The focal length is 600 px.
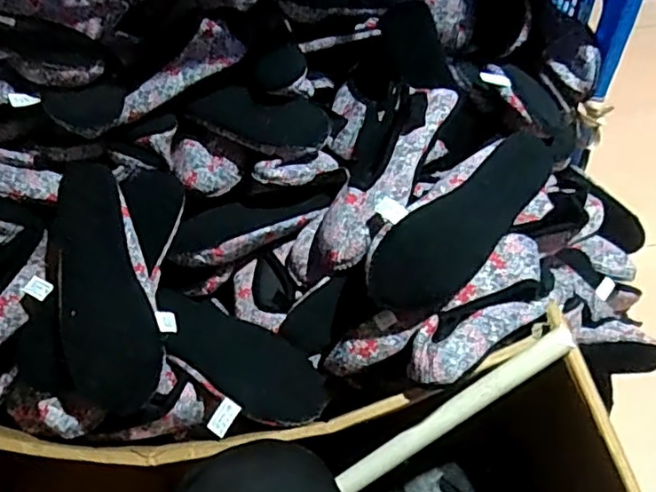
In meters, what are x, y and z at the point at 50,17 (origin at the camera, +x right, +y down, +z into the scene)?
(-0.350, -0.288, 0.749)

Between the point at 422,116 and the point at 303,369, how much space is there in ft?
1.042

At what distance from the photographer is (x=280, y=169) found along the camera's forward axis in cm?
71.2

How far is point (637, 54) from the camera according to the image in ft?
4.780

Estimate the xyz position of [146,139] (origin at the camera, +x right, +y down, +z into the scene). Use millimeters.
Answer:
(-225, -131, 738)

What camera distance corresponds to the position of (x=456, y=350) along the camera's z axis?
0.590 m

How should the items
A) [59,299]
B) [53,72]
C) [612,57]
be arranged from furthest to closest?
[612,57]
[53,72]
[59,299]

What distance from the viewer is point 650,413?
0.860 metres

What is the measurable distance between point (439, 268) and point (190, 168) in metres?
0.333

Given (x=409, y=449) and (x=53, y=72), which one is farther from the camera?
(x=53, y=72)

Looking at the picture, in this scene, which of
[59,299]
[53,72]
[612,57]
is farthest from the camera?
[612,57]

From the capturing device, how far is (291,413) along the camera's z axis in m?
0.612

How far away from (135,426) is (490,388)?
1.211 ft

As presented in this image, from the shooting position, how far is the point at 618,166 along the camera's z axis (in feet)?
4.088

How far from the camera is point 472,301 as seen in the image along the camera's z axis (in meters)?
0.636

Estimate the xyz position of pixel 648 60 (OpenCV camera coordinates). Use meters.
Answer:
(0.742, -0.429, 1.433)

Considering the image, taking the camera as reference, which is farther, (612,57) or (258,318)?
(612,57)

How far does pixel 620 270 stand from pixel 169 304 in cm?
63.8

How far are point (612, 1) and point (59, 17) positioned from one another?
70.9 centimetres

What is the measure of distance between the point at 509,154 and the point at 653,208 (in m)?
0.649

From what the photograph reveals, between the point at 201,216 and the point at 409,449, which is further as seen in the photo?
the point at 201,216

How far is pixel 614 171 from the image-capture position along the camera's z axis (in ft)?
4.066

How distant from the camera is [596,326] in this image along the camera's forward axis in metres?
0.775
